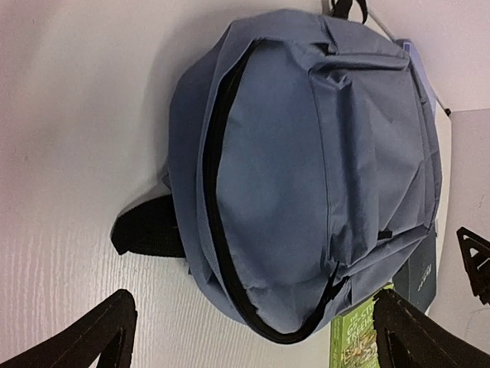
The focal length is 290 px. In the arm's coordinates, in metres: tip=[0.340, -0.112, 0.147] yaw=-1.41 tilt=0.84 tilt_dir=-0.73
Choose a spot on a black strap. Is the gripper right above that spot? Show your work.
Black strap: at (146, 230)
Going straight down, the gripper lands at: (134, 238)
Error right in the picture ~ 0.009 m
Error up in the picture ~ 0.005 m
Picture right, in the arm's axes = (cos(yaw), sin(yaw)) = (cos(-1.41), sin(-1.41)) = (0.160, -0.987)
Picture up, in the arm's axes = (-sin(yaw), cos(yaw)) = (0.987, 0.160)
Move = error right * picture right + error up * picture up = 0.009 * (0.160, -0.987) + 0.005 * (0.987, 0.160) = (0.006, -0.008) m
Target = tip + move = (0.340, -0.112) + (0.006, -0.008) = (0.346, -0.120) m
Distance to move = sqrt(0.006**2 + (-0.008)**2) = 0.010 m
Lined up (within 0.02 m)? 0.010 < 0.02, so yes
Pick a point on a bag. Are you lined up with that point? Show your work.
Bag: at (304, 158)
Going straight down, the gripper lands at: (134, 238)
Error right in the picture ~ 0.151 m
Error up in the picture ~ 0.066 m
Picture right, in the arm's axes = (cos(yaw), sin(yaw)) = (cos(-1.41), sin(-1.41)) = (0.160, -0.987)
Picture up, in the arm's axes = (-sin(yaw), cos(yaw)) = (0.987, 0.160)
Move = error right * picture right + error up * picture up = 0.151 * (0.160, -0.987) + 0.066 * (0.987, 0.160) = (0.089, -0.138) m
Target = tip + move = (0.340, -0.112) + (0.089, -0.138) = (0.429, -0.250) m
Distance to move = sqrt(0.089**2 + (-0.138)**2) = 0.164 m
Lined up (within 0.02 m)? 0.164 >= 0.02, so no
